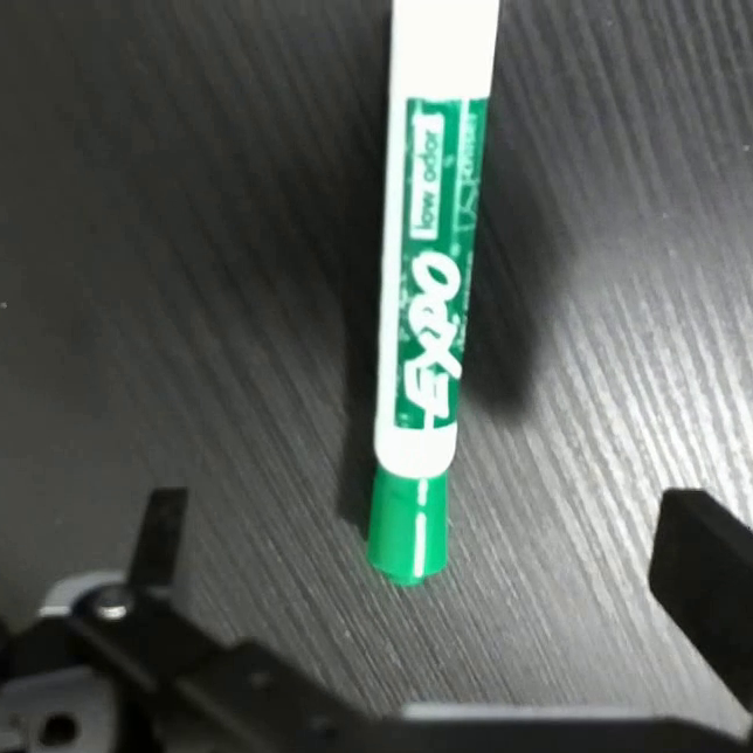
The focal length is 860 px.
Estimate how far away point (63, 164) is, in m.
0.169
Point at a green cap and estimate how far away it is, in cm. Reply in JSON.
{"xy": [410, 526], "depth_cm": 17.8}
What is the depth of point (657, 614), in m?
0.205
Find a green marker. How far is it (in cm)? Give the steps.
Location: (433, 269)
Endpoints: (380, 289), (469, 293)
Size in pixels = sqrt((469 - 380)**2 + (293 - 289)**2) = 89 px
True size ~ 1.7 cm
Depth = focal length * true size / size in pixels = 860 * 1.7 / 89 = 16.4 cm
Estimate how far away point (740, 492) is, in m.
0.193
